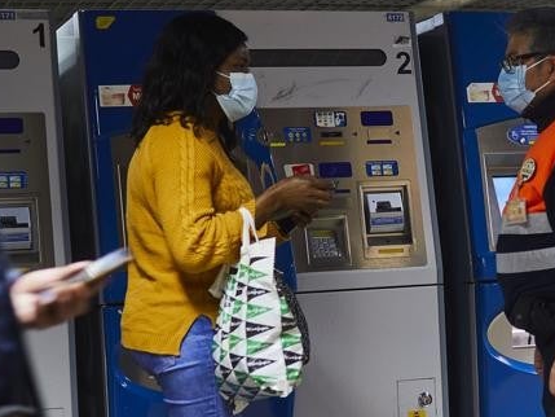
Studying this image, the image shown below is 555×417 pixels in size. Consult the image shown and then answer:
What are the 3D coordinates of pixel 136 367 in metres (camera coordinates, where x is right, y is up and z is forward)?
(-0.45, -0.51, 4.49)

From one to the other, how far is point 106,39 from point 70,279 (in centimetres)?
259

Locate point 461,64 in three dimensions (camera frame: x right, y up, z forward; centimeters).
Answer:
(64, 50, 484)

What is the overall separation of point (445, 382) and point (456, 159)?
0.77 m

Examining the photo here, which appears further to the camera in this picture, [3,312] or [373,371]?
[373,371]

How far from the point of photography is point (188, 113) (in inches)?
144

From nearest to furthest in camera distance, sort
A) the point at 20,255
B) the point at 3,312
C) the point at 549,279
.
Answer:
the point at 3,312, the point at 549,279, the point at 20,255

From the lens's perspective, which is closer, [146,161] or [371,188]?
[146,161]

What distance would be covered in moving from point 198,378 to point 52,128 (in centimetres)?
119

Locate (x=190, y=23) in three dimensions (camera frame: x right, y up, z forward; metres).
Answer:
(-0.22, 0.48, 3.69)

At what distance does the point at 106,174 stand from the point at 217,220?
1.00 metres

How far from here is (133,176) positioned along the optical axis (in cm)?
376

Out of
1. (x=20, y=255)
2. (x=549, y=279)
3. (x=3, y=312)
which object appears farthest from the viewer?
(x=20, y=255)

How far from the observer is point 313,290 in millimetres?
4590

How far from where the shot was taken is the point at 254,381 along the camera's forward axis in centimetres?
359

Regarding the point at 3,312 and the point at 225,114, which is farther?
the point at 225,114

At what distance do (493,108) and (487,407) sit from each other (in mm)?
1041

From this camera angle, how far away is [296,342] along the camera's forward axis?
12.1 ft

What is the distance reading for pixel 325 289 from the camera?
4.60 metres

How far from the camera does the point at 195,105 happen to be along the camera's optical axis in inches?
144

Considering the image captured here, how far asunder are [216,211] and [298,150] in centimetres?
102

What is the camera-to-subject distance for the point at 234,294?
359 centimetres

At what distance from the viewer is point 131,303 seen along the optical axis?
3778 millimetres
